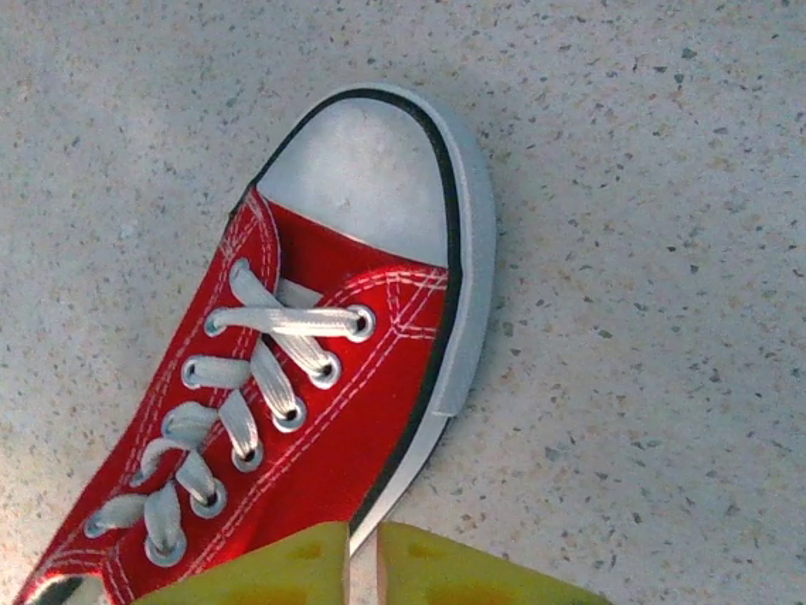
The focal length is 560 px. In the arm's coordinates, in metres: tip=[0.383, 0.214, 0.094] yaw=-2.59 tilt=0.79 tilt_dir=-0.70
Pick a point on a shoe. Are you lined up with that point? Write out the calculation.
Shoe: pixel (310, 381)
Where the gripper would land, going straight down: (444, 527)
Gap right in the image: about -0.029 m
Gap up in the image: about 0.040 m
Image right, in the arm's axes = (cos(yaw), sin(yaw)) = (cos(-2.59), sin(-2.59)) = (-0.852, -0.524)
Image up, in the arm's axes = (-sin(yaw), cos(yaw)) = (0.524, -0.852)
Move = gap right * image right + gap up * image up = -0.029 * (-0.852, -0.524) + 0.040 * (0.524, -0.852) = (0.046, -0.019) m
Target = tip + move = (0.383, 0.214) + (0.046, -0.019) = (0.429, 0.195) m
Length of the move = sqrt(0.046^2 + (-0.019)^2) = 0.050 m
Lined up (within 0.02 m)? 0.050 >= 0.02, so no
